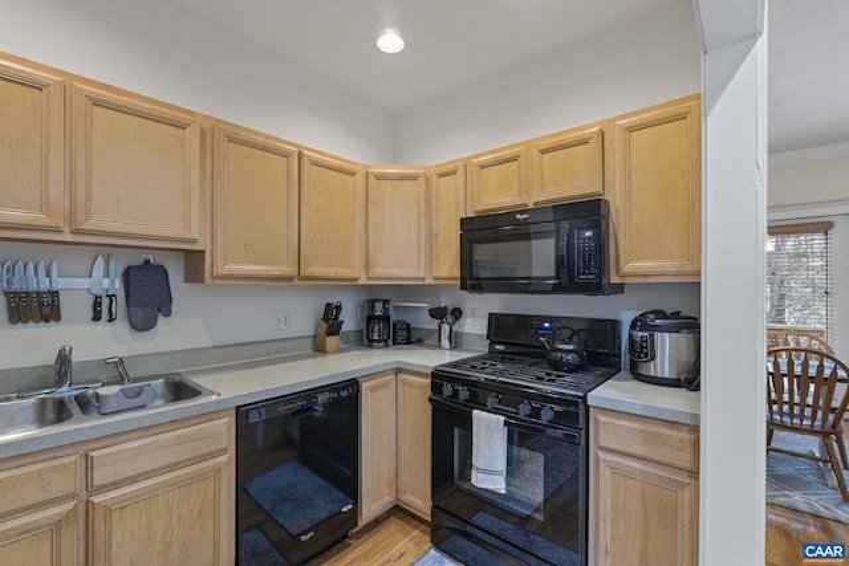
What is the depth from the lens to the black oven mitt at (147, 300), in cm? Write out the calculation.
Opposite edges: (147, 260), (147, 331)
Real span across the line of sight: about 35.5 cm
Apparent span = 331 - 260 = 71 px
Focal length: about 370 px
Depth = focal length * real span / apparent span = 370 * 35.5 / 71 = 185.0 cm
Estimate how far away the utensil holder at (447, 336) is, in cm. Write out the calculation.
Opposite edges: (446, 322), (446, 350)
Real span across the line of sight: about 19.5 cm
Apparent span = 350 - 322 = 28 px
Depth = focal length * real span / apparent span = 370 * 19.5 / 28 = 257.7 cm
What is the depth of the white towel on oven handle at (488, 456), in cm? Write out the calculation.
Opposite edges: (489, 413), (488, 490)
Real span across the line of sight: about 35.8 cm
Apparent span = sqrt((489 - 488)^2 + (490 - 413)^2) = 77 px
Depth = focal length * real span / apparent span = 370 * 35.8 / 77 = 172.0 cm
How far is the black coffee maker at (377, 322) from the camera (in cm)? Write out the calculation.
Opposite edges: (377, 298), (377, 347)
Real span across the line of sight: about 35.8 cm
Apparent span = 347 - 298 = 49 px
Depth = focal length * real span / apparent span = 370 * 35.8 / 49 = 270.3 cm
